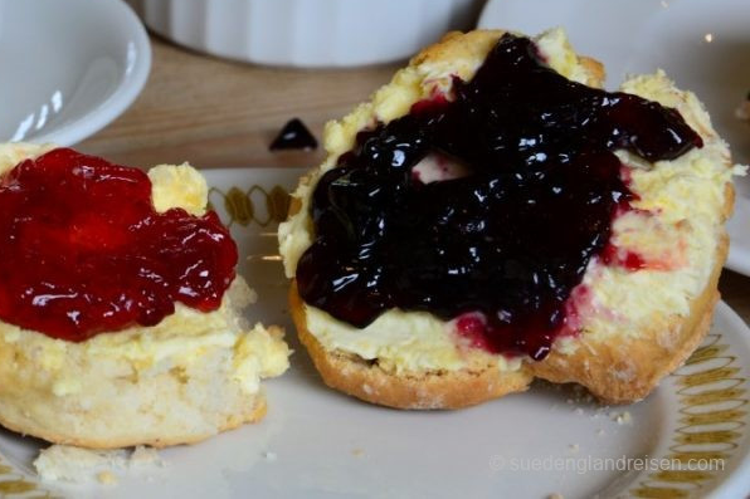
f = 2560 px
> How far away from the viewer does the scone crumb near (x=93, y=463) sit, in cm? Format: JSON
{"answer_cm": 39.8}
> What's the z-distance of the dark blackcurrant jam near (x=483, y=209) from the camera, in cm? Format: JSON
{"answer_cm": 42.4}
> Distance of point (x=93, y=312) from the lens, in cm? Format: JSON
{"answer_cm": 39.8}
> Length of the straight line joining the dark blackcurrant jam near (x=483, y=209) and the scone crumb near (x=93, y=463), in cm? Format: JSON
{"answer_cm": 8.0}
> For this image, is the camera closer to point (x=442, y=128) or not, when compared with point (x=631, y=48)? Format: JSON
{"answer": true}
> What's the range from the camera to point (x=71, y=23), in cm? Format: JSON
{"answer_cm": 53.4}
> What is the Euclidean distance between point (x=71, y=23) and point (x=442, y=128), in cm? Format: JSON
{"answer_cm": 11.3}
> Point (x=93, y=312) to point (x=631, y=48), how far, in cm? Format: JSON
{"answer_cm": 18.4}
